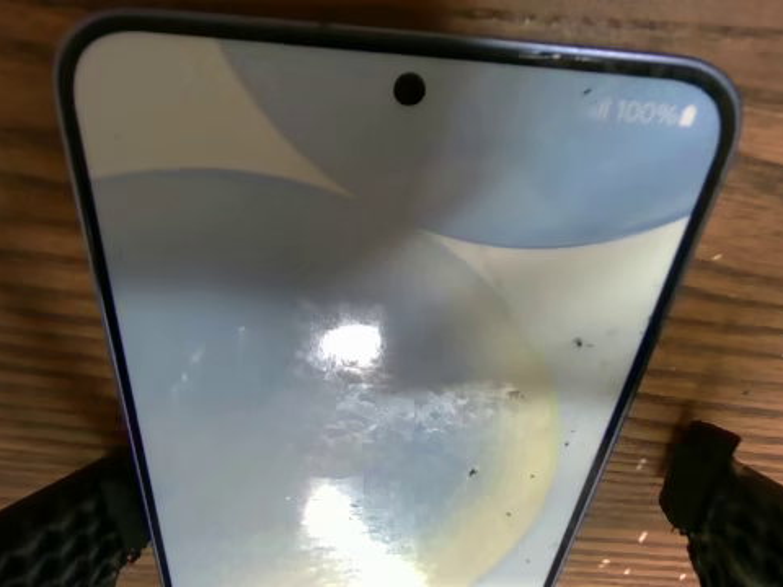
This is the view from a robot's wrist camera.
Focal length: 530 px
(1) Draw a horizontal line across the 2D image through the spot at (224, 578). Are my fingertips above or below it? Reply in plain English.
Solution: In the 2D image, the fingertips are above the spot at (224, 578).
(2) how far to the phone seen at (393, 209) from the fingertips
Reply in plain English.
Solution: Approximately 5.4 cm.
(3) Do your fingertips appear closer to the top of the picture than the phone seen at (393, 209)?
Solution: No.
